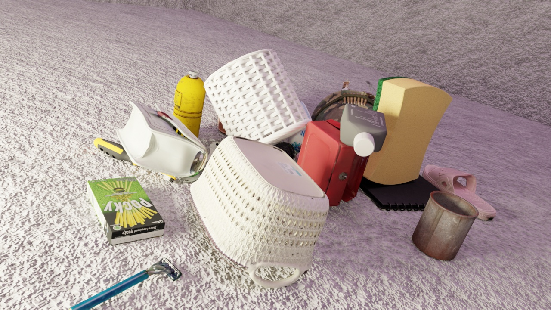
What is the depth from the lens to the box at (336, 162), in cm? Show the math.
Edge pixels: (306, 127), (356, 193)
Actual size across the line of sight: about 17.9 cm
Size in pixels = sqrt((356 - 306)^2 + (193 - 127)^2) = 83 px
Focal length: about 390 px
Depth = focal length * actual size / size in pixels = 390 * 17.9 / 83 = 84.1 cm
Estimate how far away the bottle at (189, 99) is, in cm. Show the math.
Edge pixels: (196, 72), (186, 128)
Actual size across the line of sight: about 13.8 cm
Size in pixels = sqrt((196 - 186)^2 + (128 - 72)^2) = 57 px
Depth = focal length * actual size / size in pixels = 390 * 13.8 / 57 = 94.4 cm
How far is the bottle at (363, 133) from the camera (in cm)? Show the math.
Edge pixels: (362, 107), (362, 156)
Actual size across the line of sight: about 9.6 cm
Size in pixels = 156 - 107 = 49 px
Depth = focal length * actual size / size in pixels = 390 * 9.6 / 49 = 76.4 cm
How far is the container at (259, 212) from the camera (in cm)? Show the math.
Edge pixels: (207, 162), (311, 265)
Actual size across the line of sight: about 24.1 cm
Size in pixels = sqrt((311 - 207)^2 + (265 - 162)^2) = 146 px
Depth = focal length * actual size / size in pixels = 390 * 24.1 / 146 = 64.4 cm
